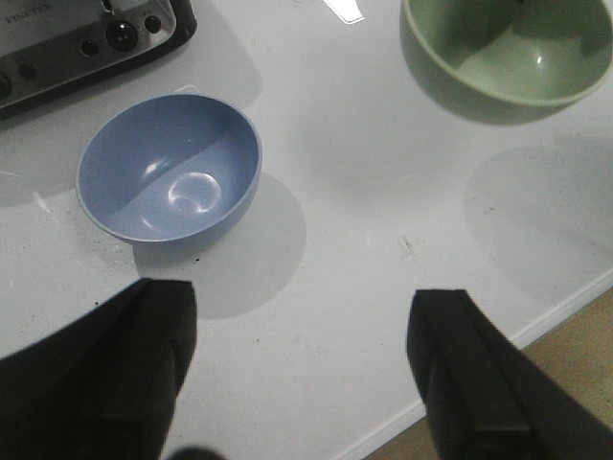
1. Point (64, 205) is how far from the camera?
15.8 in.
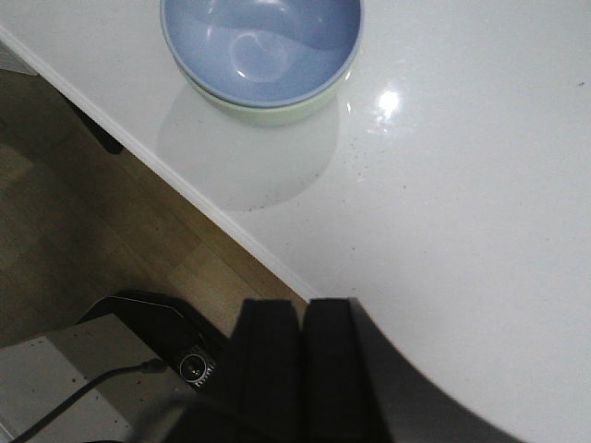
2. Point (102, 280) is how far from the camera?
50.2 in.
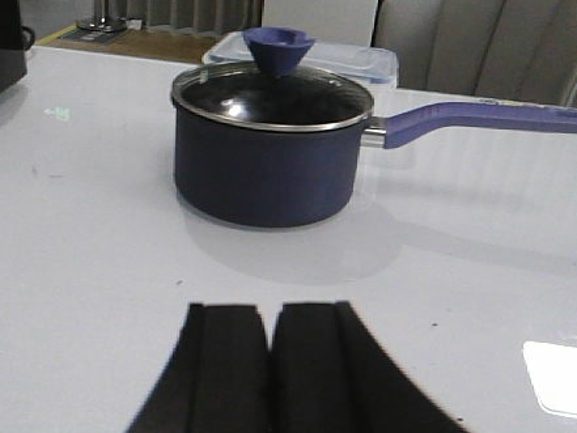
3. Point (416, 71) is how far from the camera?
63.6 in.
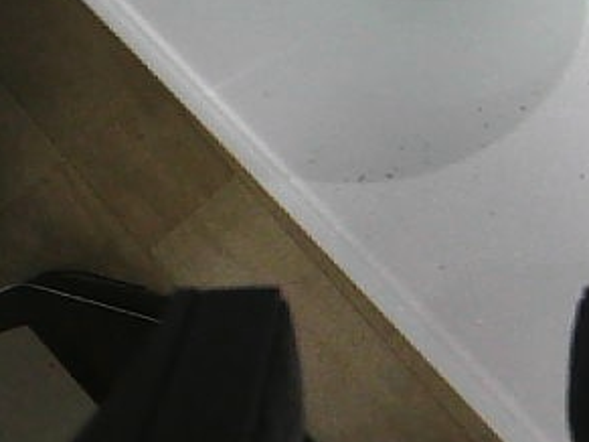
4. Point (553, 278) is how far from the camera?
12.0 in.
